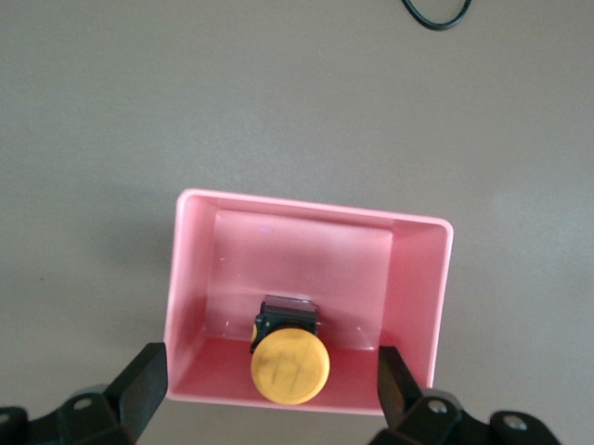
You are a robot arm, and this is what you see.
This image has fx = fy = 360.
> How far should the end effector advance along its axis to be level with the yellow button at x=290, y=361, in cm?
Around 0.9 centimeters
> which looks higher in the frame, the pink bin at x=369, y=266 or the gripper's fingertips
The pink bin at x=369, y=266
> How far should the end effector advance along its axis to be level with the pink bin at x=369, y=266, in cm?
Around 9.5 centimeters
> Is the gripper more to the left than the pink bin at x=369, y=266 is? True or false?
True
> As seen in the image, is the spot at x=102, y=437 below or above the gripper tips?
Below
